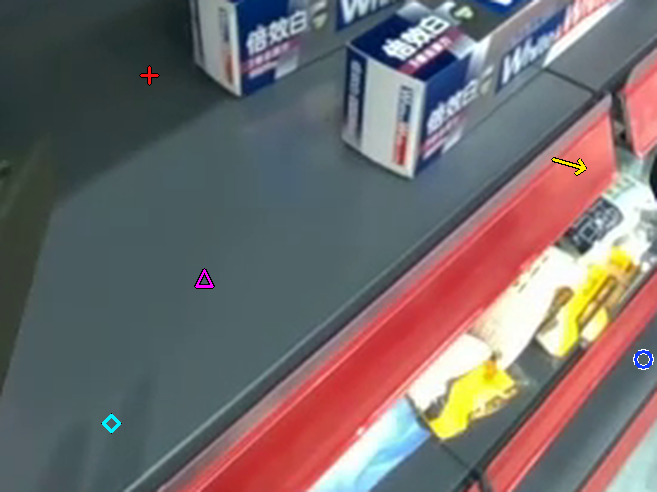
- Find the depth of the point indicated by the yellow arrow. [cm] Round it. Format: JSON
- {"value_cm": 40}
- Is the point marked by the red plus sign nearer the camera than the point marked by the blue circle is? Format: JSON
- {"value": true}
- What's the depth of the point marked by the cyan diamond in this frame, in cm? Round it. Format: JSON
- {"value_cm": 28}
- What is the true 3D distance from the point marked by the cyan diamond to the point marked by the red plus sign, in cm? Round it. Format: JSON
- {"value_cm": 21}
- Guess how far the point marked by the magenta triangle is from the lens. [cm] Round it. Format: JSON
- {"value_cm": 33}
